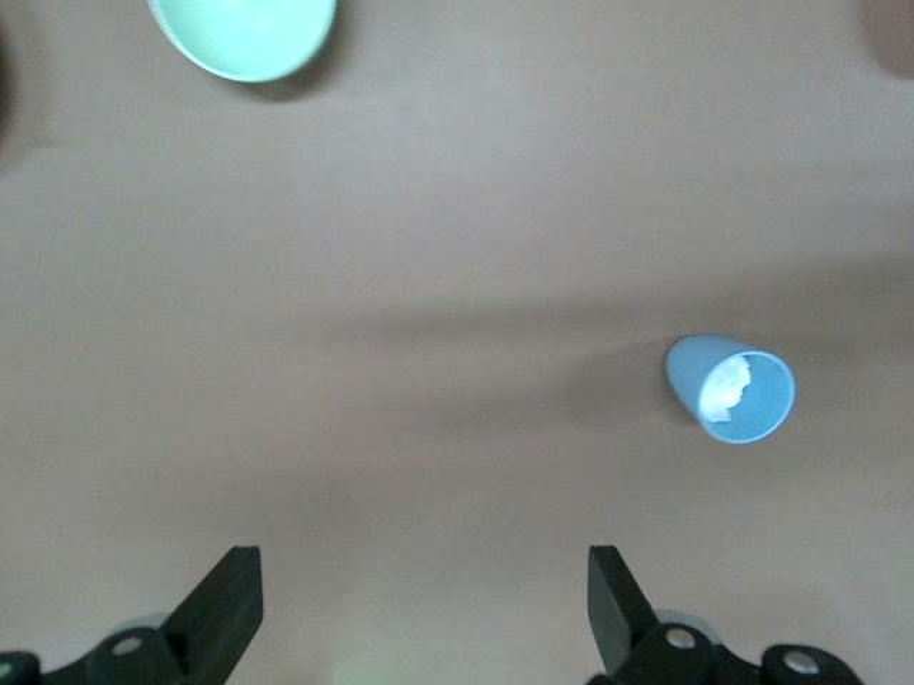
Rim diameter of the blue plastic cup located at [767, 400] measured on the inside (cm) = 7.6
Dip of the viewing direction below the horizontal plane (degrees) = 74
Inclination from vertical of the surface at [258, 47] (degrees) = 70
